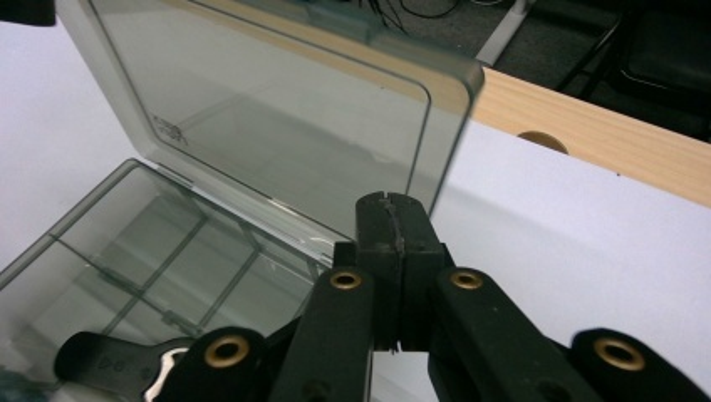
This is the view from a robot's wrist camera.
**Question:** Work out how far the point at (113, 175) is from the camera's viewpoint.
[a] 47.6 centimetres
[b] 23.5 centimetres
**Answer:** [b]

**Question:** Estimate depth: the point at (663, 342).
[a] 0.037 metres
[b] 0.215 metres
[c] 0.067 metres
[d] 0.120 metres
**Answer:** [b]

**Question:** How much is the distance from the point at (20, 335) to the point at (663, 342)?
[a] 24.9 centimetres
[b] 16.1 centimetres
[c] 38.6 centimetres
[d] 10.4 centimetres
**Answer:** [c]

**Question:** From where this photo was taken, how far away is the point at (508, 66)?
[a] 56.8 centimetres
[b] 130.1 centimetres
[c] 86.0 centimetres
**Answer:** [b]

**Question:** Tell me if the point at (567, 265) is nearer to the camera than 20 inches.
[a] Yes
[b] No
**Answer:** [a]

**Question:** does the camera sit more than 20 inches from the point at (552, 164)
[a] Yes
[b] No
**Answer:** [b]

